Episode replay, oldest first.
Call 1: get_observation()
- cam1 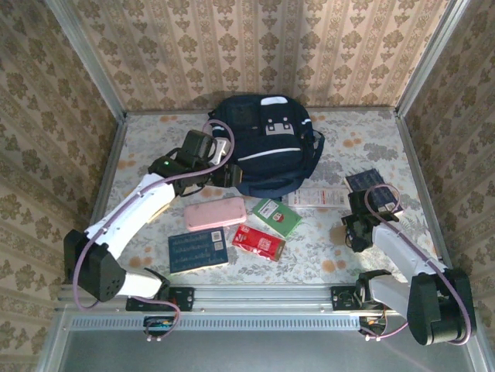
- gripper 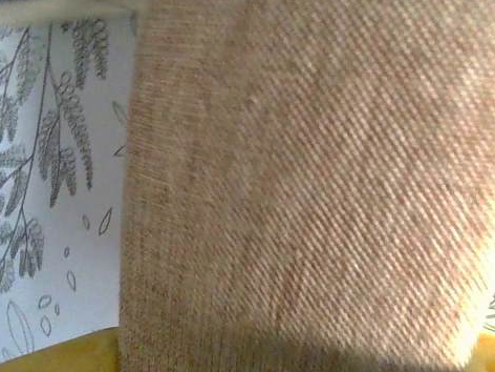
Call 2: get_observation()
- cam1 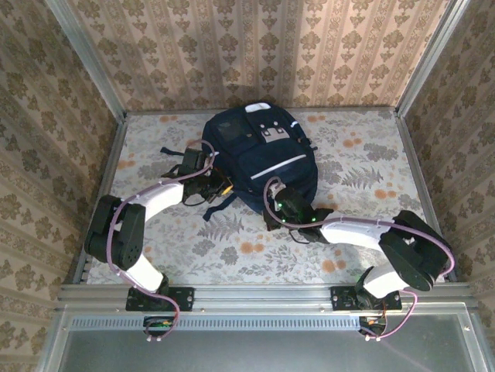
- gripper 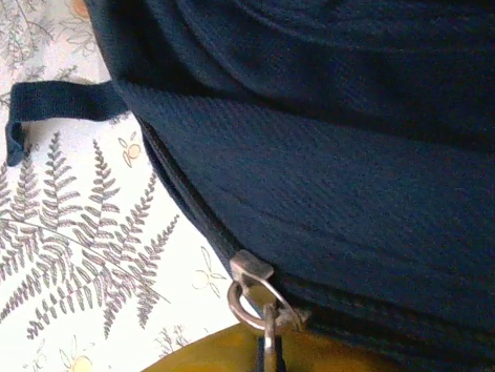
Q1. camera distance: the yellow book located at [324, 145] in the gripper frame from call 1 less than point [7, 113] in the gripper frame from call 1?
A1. Yep.

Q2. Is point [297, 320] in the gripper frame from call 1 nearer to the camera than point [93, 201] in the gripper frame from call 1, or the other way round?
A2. Point [297, 320] in the gripper frame from call 1.

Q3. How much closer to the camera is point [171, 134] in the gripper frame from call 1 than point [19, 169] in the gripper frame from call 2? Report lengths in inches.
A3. 6.7 inches.

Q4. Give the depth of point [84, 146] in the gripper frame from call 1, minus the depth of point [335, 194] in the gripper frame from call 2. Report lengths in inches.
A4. 0.8 inches.

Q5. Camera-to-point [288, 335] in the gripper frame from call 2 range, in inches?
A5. 3.2 inches.

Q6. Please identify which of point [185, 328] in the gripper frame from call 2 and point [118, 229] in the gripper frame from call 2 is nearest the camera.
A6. Point [185, 328] in the gripper frame from call 2.

